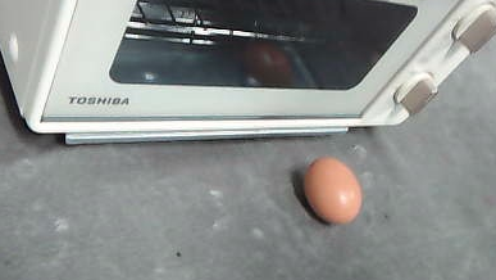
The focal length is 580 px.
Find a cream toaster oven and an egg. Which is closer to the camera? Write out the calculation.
Cream toaster oven: pixel (301, 41), depth ≈ 41.8 cm
Egg: pixel (332, 189), depth ≈ 47.1 cm
Compare the depths: 41.8 < 47.1
Answer: cream toaster oven
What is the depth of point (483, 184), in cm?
64.2
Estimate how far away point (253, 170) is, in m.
0.492
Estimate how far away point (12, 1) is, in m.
0.372
